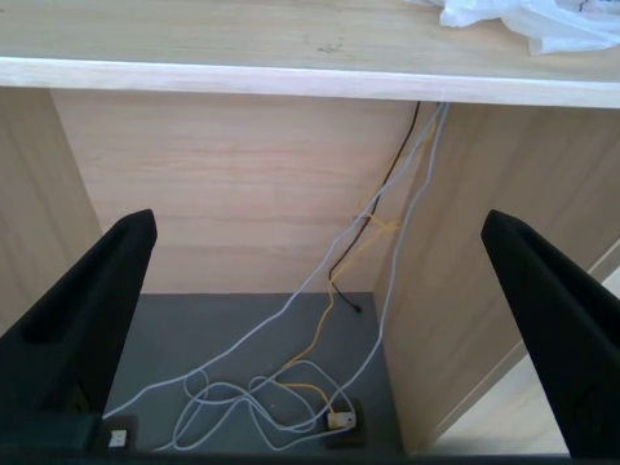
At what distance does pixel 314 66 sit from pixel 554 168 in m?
0.405

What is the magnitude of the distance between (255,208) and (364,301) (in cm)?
45.9

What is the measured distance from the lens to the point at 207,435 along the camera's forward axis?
98.6 cm

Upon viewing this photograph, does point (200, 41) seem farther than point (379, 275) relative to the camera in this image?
No

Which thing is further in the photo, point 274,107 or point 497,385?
point 274,107

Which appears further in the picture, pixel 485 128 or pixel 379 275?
pixel 379 275

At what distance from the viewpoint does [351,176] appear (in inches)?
37.51

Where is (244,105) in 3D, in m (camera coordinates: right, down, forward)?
(-0.126, -0.241, 0.809)

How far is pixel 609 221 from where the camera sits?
0.461m

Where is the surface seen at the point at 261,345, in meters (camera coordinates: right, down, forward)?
(-0.134, 0.309, 1.140)

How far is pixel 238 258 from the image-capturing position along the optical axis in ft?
3.703

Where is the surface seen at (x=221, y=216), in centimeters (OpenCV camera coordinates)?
(-21.4, -3.6, 100.7)

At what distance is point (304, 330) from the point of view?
46.38 inches

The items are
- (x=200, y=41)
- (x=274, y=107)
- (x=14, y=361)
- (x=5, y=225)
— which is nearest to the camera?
(x=14, y=361)

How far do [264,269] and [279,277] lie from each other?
0.056 m

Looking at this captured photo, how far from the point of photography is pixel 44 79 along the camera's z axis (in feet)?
0.831

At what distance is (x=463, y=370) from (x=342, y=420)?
1.320 feet

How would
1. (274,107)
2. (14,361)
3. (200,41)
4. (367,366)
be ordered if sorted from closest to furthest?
(14,361), (200,41), (274,107), (367,366)

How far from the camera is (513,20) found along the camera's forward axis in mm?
309

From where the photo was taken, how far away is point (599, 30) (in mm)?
306

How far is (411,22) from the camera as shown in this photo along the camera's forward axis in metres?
0.324

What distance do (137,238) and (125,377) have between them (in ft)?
3.608

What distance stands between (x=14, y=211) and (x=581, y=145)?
0.802 metres
